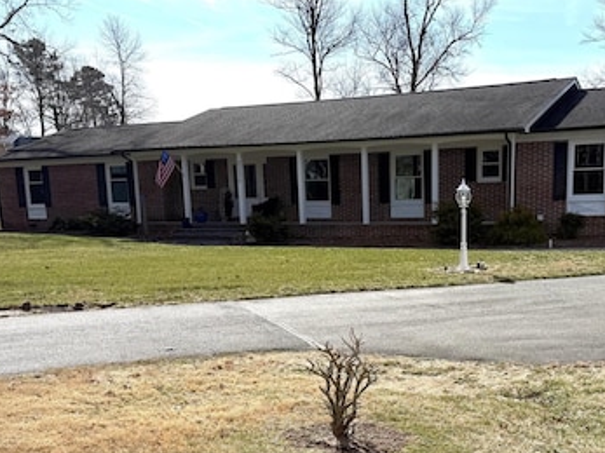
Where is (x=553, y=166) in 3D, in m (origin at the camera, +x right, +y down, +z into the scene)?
(6.79, -1.64, 16.38)

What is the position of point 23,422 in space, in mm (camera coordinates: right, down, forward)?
(-1828, 1303, 4406)

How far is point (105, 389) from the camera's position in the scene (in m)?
5.21

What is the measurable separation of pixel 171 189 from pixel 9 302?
1415 cm

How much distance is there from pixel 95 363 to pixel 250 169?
16638 millimetres

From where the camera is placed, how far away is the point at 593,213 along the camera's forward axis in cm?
1601

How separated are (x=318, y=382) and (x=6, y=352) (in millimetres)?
3659

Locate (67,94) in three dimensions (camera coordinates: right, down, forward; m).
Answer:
(-18.74, -10.59, 53.86)

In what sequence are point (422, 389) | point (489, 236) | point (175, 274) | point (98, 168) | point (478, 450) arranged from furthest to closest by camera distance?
point (98, 168) > point (489, 236) > point (175, 274) > point (422, 389) > point (478, 450)

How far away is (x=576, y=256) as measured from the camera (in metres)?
12.5

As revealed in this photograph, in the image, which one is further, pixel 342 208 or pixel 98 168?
pixel 98 168

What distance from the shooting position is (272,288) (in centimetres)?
1020

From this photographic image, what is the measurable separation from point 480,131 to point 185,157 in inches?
404

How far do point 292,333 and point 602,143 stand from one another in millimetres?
12335

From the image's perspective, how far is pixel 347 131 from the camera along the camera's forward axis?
1955 cm

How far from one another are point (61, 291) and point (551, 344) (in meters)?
7.67

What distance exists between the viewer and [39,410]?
4.68m

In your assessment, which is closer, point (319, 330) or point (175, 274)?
point (319, 330)

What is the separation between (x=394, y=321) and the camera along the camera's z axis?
7587 mm

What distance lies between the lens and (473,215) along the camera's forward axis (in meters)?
16.2

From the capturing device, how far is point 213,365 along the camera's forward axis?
590cm

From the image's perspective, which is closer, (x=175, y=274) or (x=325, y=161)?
(x=175, y=274)

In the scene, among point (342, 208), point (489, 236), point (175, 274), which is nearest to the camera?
point (175, 274)
